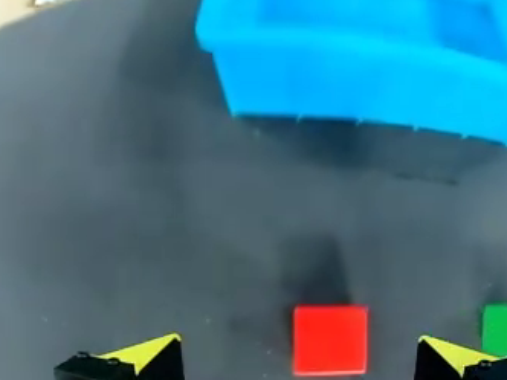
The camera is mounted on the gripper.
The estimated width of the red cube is 30mm.
